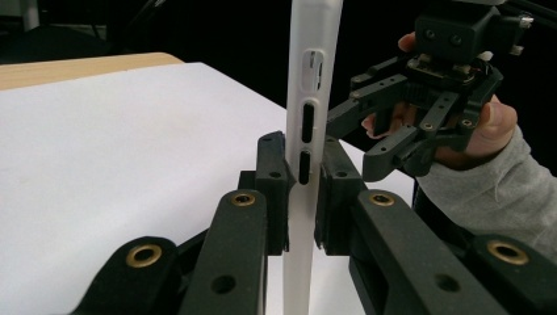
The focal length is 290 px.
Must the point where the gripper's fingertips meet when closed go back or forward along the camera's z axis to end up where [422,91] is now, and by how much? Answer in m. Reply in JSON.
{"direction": "forward", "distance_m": 0.100}

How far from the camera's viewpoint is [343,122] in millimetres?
207

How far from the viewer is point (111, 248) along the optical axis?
229mm

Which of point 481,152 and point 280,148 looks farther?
point 481,152

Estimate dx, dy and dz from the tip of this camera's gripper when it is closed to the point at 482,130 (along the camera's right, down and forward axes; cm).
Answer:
(14.1, -2.7, 9.4)

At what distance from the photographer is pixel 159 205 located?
0.918 feet

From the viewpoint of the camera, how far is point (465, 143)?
17.9 centimetres

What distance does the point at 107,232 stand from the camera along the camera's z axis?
0.238 m

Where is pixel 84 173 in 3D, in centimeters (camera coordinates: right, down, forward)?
(-18.9, 1.6, 27.7)

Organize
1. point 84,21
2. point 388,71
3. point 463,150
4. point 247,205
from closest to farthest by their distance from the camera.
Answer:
1. point 247,205
2. point 463,150
3. point 388,71
4. point 84,21

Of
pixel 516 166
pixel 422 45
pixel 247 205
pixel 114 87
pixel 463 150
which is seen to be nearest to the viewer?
pixel 247 205

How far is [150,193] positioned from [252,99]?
32.2cm

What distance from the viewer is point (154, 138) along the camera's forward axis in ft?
1.168

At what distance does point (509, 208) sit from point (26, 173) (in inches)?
18.02

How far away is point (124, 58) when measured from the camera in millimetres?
539

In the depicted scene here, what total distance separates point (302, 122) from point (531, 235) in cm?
33.1

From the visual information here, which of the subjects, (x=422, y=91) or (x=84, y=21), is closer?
(x=422, y=91)

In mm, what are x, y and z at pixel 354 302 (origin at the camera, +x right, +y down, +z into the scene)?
(73, 140, 272)

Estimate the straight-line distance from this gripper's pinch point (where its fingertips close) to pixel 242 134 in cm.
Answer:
33.7

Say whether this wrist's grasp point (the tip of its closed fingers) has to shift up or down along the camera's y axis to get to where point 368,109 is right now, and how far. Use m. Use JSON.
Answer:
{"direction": "up", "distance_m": 0.044}

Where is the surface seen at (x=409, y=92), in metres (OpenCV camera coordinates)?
(0.102, -0.051, 0.221)

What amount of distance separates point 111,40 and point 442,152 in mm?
1365

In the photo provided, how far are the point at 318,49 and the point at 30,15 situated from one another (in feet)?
5.912

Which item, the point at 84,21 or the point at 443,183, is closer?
the point at 443,183

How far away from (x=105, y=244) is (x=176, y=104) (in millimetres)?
262

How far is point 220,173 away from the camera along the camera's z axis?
0.350 meters

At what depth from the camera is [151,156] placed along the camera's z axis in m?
0.330
